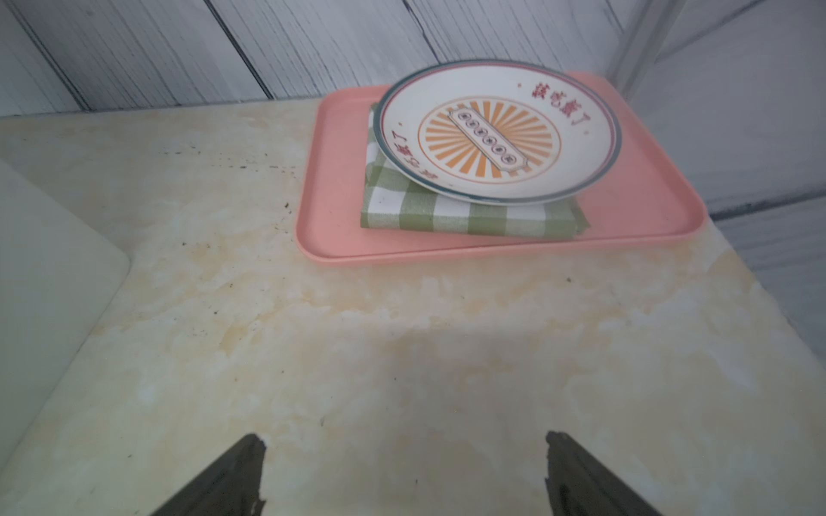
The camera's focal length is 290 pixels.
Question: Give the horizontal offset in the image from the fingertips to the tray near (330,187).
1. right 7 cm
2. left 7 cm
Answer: 2.

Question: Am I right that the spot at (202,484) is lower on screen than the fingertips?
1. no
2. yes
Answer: 2.

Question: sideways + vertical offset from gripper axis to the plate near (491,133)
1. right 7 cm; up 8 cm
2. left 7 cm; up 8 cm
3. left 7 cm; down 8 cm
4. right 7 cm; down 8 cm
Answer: 1.

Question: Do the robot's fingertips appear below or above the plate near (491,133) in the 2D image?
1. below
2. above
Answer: 1.

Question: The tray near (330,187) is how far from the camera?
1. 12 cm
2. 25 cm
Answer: 2.

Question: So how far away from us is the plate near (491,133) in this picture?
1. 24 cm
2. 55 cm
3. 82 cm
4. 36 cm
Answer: 1.

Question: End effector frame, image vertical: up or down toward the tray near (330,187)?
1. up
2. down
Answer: 1.

